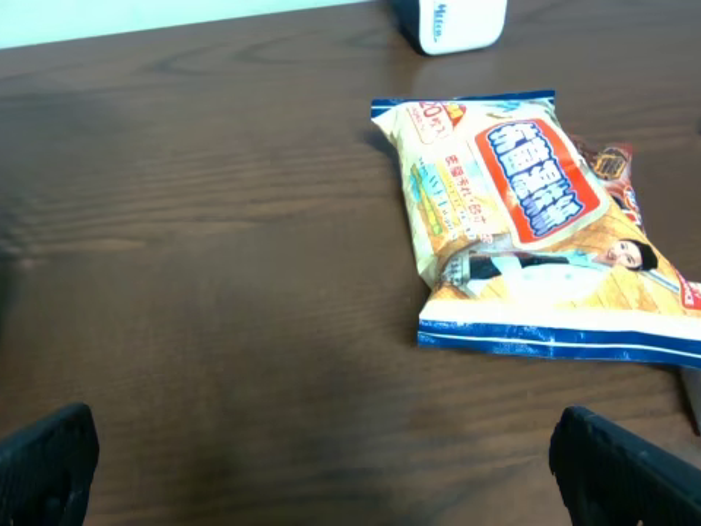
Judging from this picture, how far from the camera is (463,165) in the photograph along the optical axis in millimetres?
285

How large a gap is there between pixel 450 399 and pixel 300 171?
19.5 cm

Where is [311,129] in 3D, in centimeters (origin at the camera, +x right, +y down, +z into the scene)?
(-3.2, -10.8, 38.4)

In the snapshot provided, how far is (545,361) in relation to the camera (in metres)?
0.248

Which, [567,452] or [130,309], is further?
[130,309]

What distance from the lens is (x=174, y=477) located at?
0.205 meters

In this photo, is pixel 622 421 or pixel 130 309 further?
pixel 130 309

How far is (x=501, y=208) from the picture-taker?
264 millimetres

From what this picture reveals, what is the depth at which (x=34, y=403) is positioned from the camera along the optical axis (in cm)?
22.4

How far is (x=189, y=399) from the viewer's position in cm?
22.9

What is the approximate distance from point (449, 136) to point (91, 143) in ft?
0.920

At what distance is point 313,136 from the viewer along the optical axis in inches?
14.80

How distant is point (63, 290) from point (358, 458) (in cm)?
19.8

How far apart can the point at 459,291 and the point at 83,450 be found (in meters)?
0.164

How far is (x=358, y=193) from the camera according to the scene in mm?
332

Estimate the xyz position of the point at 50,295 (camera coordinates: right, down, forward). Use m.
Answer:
(-0.178, 0.019, 0.268)

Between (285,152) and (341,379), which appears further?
(285,152)
